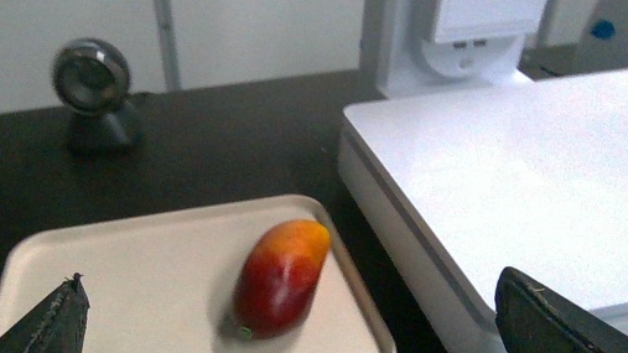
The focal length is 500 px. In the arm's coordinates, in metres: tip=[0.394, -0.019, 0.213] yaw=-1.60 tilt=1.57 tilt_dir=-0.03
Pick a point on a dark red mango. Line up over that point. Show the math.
Dark red mango: at (281, 274)
Going straight down, the gripper lands: below the picture
Error right in the picture ≈ 0.012 m
Error up in the picture ≈ 0.202 m
Picture right, in the arm's axes = (cos(yaw), sin(yaw)) = (cos(-1.60), sin(-1.60)) = (-0.029, -1.000)
Picture up, in the arm's axes = (-sin(yaw), cos(yaw)) = (1.000, -0.029)
Move = error right × picture right + error up × picture up = 0.012 × (-0.029, -1.000) + 0.202 × (1.000, -0.029) = (0.202, -0.018) m
New position = tip + move = (0.394, -0.019) + (0.202, -0.018) = (0.596, -0.037) m
Length of the move = √(0.202² + (-0.018)²) = 0.203 m
Already lined up (within 0.02 m)? 0.203 ≥ 0.02, so no
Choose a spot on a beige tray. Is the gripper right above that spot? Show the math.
Beige tray: at (151, 327)
Going straight down, the gripper lands: below the picture
Error right in the picture ≈ -0.091 m
Error up in the picture ≈ 0.207 m
Picture right, in the arm's axes = (cos(yaw), sin(yaw)) = (cos(-1.60), sin(-1.60)) = (-0.029, -1.000)
Picture up, in the arm's axes = (-sin(yaw), cos(yaw)) = (1.000, -0.029)
Move = error right × picture right + error up × picture up = -0.091 × (-0.029, -1.000) + 0.207 × (1.000, -0.029) = (0.210, 0.085) m
New position = tip + move = (0.394, -0.019) + (0.210, 0.085) = (0.604, 0.066) m
Length of the move = √(0.210² + 0.085²) = 0.227 m
Lined up (within 0.02 m)? 0.227 ≥ 0.02, so no
